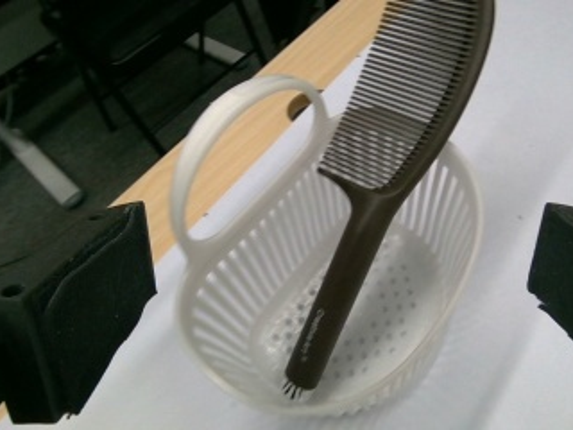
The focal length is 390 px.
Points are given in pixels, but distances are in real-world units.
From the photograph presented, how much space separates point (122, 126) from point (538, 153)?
137.5cm

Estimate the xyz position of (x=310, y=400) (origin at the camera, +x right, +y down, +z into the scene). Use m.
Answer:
(0.013, 0.100, 0.207)

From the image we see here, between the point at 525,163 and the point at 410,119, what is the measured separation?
145 mm

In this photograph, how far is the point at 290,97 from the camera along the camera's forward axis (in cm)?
35.8

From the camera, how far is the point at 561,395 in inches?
7.29

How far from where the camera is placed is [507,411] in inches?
7.35

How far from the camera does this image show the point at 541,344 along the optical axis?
7.85 inches

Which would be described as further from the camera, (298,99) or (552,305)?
(298,99)

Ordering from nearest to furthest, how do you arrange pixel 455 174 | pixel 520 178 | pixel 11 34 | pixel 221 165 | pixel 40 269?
pixel 40 269 → pixel 455 174 → pixel 520 178 → pixel 221 165 → pixel 11 34

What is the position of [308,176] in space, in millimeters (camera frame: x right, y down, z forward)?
(12, -19, 194)

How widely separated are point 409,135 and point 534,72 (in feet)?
0.716

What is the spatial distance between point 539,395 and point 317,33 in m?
0.388

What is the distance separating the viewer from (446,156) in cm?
17.3

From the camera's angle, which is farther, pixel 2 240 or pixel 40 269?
pixel 2 240

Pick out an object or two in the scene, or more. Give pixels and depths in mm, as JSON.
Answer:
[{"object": "basket", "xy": [398, 298], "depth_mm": 227}, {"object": "comb", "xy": [382, 180], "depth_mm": 178}]

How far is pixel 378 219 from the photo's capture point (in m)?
0.175

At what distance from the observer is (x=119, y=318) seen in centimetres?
8.2

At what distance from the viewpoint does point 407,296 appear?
0.741ft
